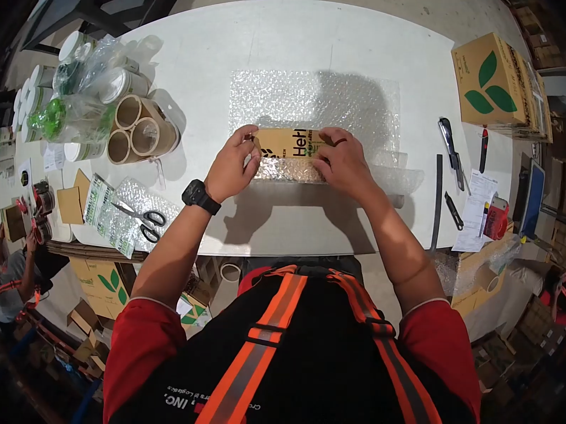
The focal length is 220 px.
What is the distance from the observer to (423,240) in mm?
573

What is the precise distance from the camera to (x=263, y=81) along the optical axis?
46.1 centimetres

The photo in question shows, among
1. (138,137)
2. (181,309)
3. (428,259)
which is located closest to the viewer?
(428,259)

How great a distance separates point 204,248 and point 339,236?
0.37m

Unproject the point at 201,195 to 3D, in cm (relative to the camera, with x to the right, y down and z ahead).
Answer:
(-13.1, -2.7, 33.1)

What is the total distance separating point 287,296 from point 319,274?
0.290 feet

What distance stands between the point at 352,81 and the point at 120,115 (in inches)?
22.91

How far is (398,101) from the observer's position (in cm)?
47.9

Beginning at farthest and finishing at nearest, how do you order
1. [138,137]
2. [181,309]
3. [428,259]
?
[181,309] > [138,137] > [428,259]

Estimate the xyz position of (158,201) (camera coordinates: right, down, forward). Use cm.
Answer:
(-34.5, -2.9, 53.3)

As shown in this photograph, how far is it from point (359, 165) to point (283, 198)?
23.3 cm

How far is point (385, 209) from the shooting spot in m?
0.33

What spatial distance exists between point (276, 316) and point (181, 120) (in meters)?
0.51

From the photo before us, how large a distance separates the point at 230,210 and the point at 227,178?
20.6 cm

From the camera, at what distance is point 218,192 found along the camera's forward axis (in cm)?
34.9

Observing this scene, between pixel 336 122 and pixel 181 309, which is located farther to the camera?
pixel 181 309

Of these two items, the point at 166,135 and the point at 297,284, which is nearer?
the point at 297,284

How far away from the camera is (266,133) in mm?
394

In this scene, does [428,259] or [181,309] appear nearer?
[428,259]

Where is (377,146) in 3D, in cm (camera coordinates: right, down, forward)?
(24.2, -16.9, 50.1)

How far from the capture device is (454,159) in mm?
499

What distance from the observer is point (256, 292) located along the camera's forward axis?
0.38 m

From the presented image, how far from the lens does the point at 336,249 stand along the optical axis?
572 millimetres
